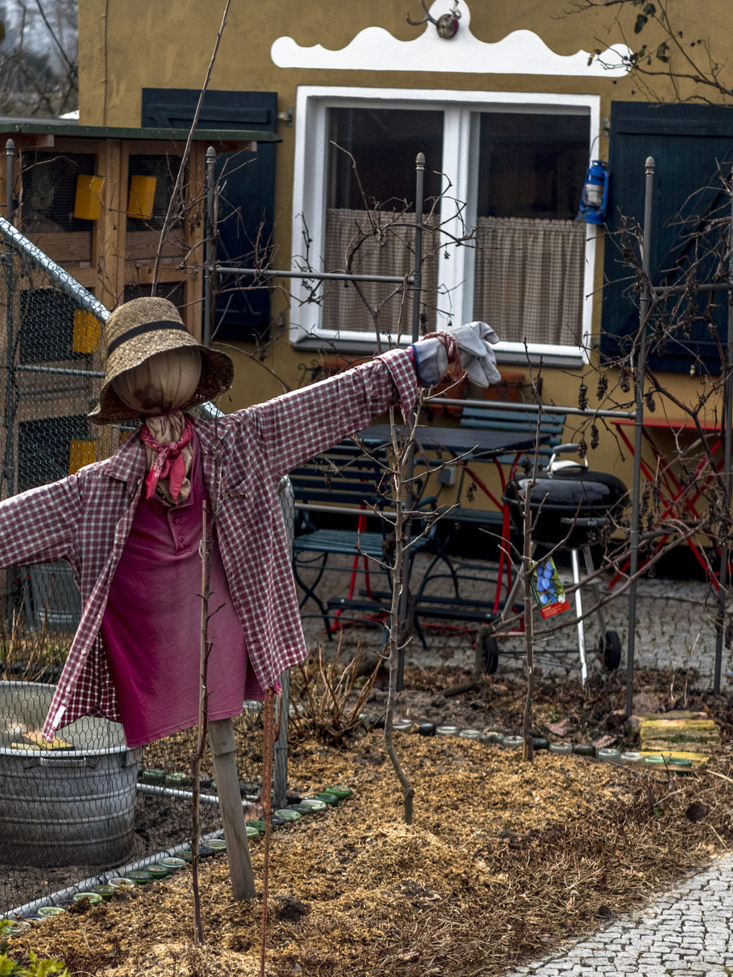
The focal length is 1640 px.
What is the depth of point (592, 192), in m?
9.664
